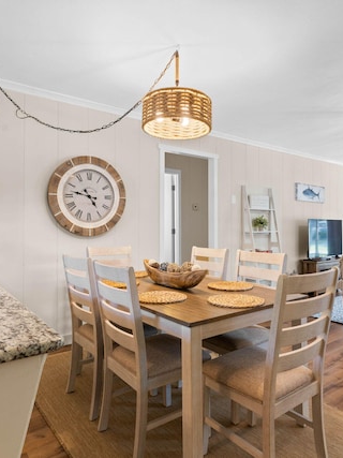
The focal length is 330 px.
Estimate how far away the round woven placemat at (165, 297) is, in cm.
180.4
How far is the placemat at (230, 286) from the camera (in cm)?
211.5
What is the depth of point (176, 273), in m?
2.010
